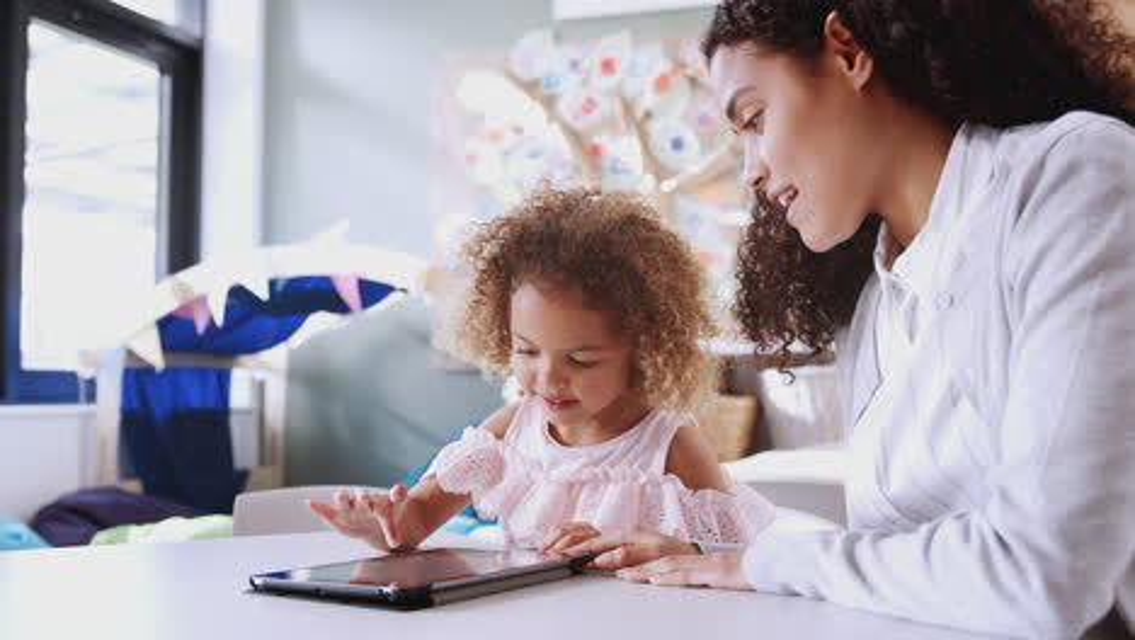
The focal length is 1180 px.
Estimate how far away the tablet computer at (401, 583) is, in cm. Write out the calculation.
Opposite edges: (290, 595), (593, 557)
True size ≈ 17.7 cm
Size in pixels = √((593 − 290)² + (595 − 557)²) = 305 px
Depth = focal length × true size ÷ size in pixels = 1180 × 17.7 ÷ 305 = 68.5 cm
